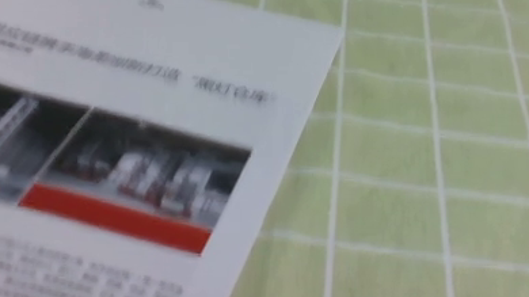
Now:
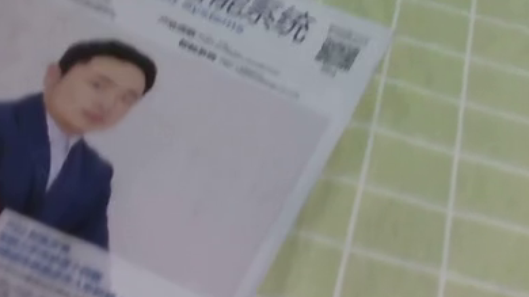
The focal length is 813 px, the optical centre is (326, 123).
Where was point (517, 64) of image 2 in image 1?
[482, 44]
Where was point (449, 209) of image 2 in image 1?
[439, 190]
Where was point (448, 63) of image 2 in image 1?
[408, 51]
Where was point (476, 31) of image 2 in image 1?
[432, 20]
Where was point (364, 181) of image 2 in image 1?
[338, 173]
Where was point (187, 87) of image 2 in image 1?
[122, 104]
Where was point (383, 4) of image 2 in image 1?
[328, 5]
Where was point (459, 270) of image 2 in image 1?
[464, 251]
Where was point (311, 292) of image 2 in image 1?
out of view
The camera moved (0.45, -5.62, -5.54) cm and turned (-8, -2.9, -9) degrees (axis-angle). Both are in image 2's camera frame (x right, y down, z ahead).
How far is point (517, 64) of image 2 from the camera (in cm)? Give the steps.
In image 1: (482, 44)
Lens distortion: small
With the camera's turn undone = (482, 44) rotated by (8, 2.9, 9) degrees = (549, -44)
Disparity in y = -44 - 64 = -108 px
Pixels from centre = -44 - 123 = -167 px
Depth = (focal length × move down - pixels from centre × move ahead) / disparity = (813 × (-5.62) - (-167) × (-5.54)) / (-108) = (-4569.06 - 925.18) / (-108) = -5494.24 / (-108) = 50.9 cm
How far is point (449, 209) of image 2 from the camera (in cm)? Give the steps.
In image 1: (439, 190)
Lens distortion: small
With the camera's turn undone = (439, 190) rotated by (8, 2.9, 9) degrees = (478, 97)
Disparity in y = 97 - 209 = -112 px
Pixels from centre = 97 - 123 = -26 px
Depth = (focal length × move down - pixels from centre × move ahead) / disparity = (813 × (-5.62) - (-26) × (-5.54)) / (-112) = (-4569.06 - 144.04) / (-112) = -4713.1 / (-112) = 42.1 cm
